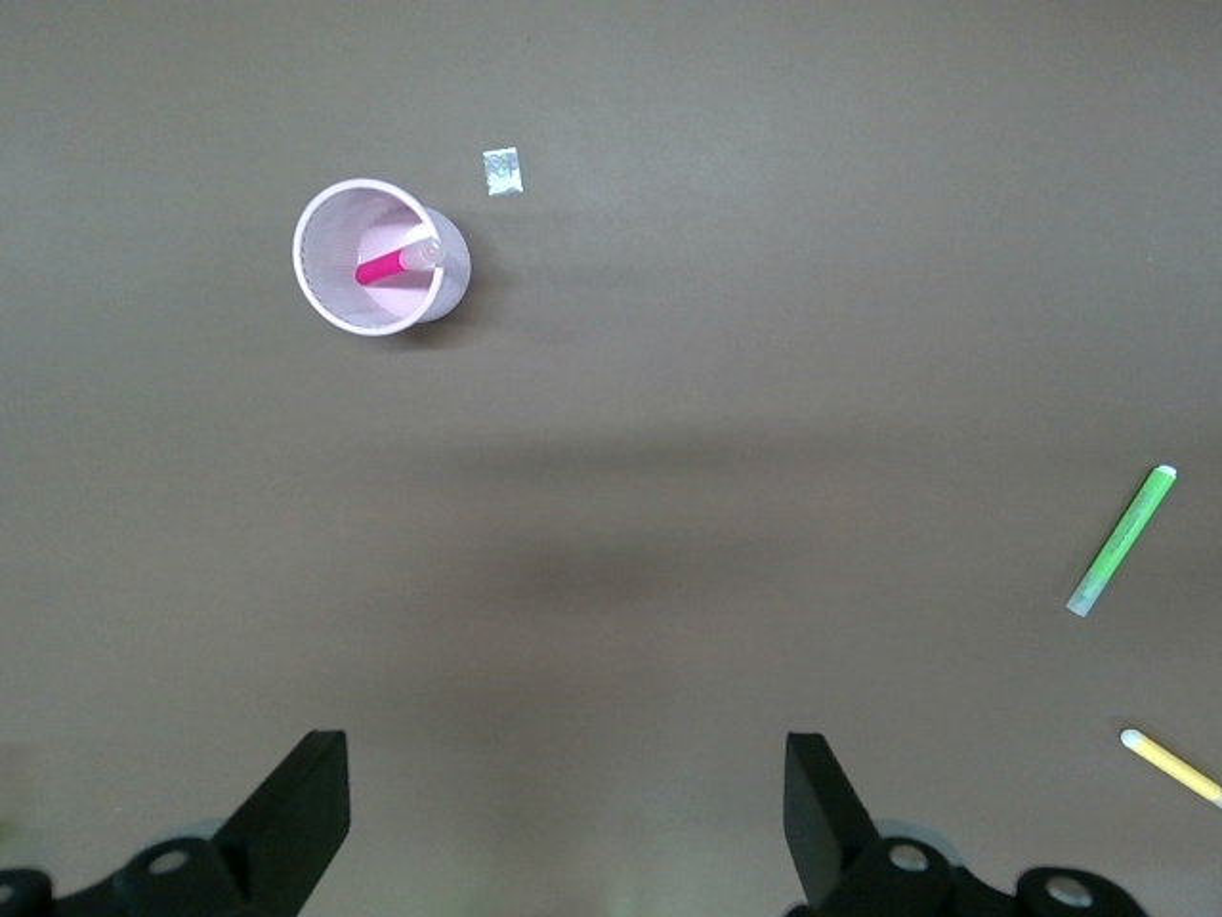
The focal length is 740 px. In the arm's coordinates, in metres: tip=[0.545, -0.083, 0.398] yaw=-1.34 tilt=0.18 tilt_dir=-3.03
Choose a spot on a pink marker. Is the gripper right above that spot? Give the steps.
Pink marker: pixel (392, 264)
Going straight down, the gripper lands at: (614, 408)
Offset right in the picture ≈ -0.144 m
Offset up in the picture ≈ 0.107 m
Picture right, in the arm's axes = (cos(yaw), sin(yaw)) = (cos(-1.34), sin(-1.34)) = (0.229, -0.973)
Picture up, in the arm's axes = (-sin(yaw), cos(yaw)) = (0.973, 0.229)
Move = offset right * picture right + offset up * picture up = -0.144 * (0.229, -0.973) + 0.107 * (0.973, 0.229) = (0.071, 0.165) m
New position = tip + move = (0.545, -0.083) + (0.071, 0.165) = (0.616, 0.082) m
Length of the move = sqrt(0.071^2 + 0.165^2) = 0.180 m
Lined up (within 0.02 m)? 0.180 >= 0.02, so no
